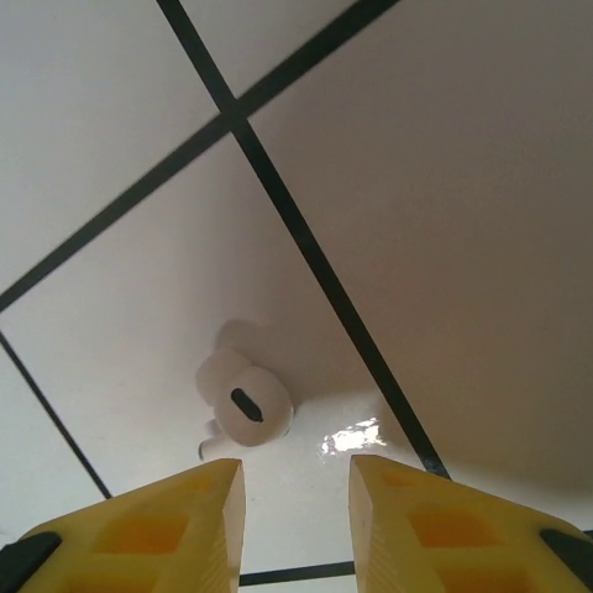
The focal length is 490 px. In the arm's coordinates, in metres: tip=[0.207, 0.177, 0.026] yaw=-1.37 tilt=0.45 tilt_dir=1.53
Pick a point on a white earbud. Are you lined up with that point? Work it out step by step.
White earbud: at (246, 403)
Going straight down, the gripper lands at: (325, 438)
Offset right in the picture ≈ -0.013 m
Offset up in the picture ≈ 0.011 m
Picture right, in the arm's axes = (cos(yaw), sin(yaw)) = (cos(-1.37), sin(-1.37)) = (0.199, -0.980)
Picture up, in the arm's axes = (-sin(yaw), cos(yaw)) = (0.980, 0.199)
Move = offset right · picture right + offset up · picture up = -0.013 · (0.199, -0.980) + 0.011 · (0.980, 0.199) = (0.008, 0.015) m
Goal = tip + move = (0.207, 0.177) + (0.008, 0.015) = (0.215, 0.192) m
Distance to move = √(0.008² + 0.015²) = 0.017 m
Lined up (within 0.02 m)? 0.017 < 0.02, so yes
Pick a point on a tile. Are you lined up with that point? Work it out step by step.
Tile: at (472, 235)
Going straight down, the gripper lands at: (325, 438)
Offset right in the picture ≈ 0.026 m
Offset up in the picture ≈ 0.046 m
Picture right, in the arm's axes = (cos(yaw), sin(yaw)) = (cos(-1.37), sin(-1.37)) = (0.199, -0.980)
Picture up, in the arm's axes = (-sin(yaw), cos(yaw)) = (0.980, 0.199)
Move = offset right · picture right + offset up · picture up = 0.026 · (0.199, -0.980) + 0.046 · (0.980, 0.199) = (0.050, -0.016) m
Goal = tip + move = (0.207, 0.177) + (0.050, -0.016) = (0.257, 0.161) m
Distance to move = √(0.050² + (-0.016)²) = 0.052 m
Lined up (within 0.02 m)? 0.052 ≥ 0.02, so no
